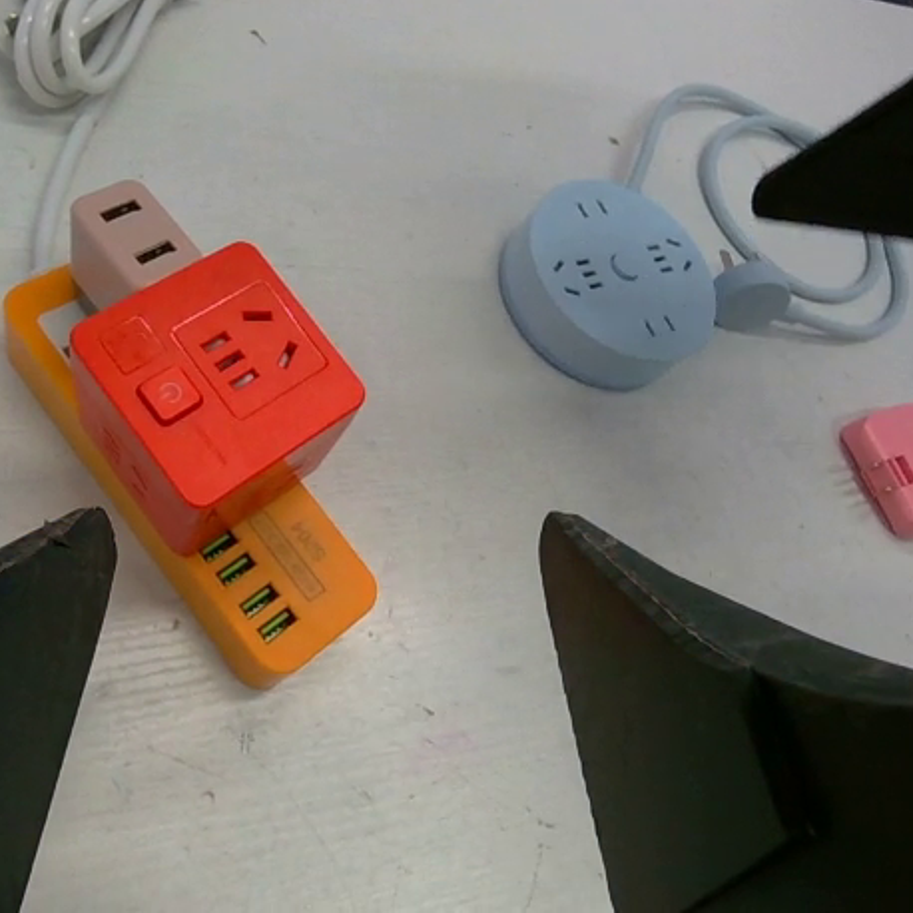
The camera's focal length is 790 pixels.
If a visual-servo error is the pink USB charger's pixel position minus the red cube plug's, does the x part of that error point left or right?
(A) right
(B) left
Answer:
A
After a 180-degree roll of the camera about its lens axis, is the orange power strip pictured to the right or left of the pink USB charger?
(A) right
(B) left
Answer:
A
After exchanging the positions of the red cube plug and the pink USB charger, would the camera see the pink USB charger as the more distant of the two?
(A) yes
(B) no
Answer:
B
If they were exactly equal in size, which would fill more of the frame: the red cube plug or the pink USB charger?
(A) the red cube plug
(B) the pink USB charger
Answer:
A
Rotate the picture 90 degrees clockwise: which edge, top or bottom, is the red cube plug now closer to?
(A) bottom
(B) top
Answer:
B
Sweeping your gaze up the frame from its lower edge, which would you notice first, the red cube plug or the orange power strip?
(A) the orange power strip
(B) the red cube plug
Answer:
A
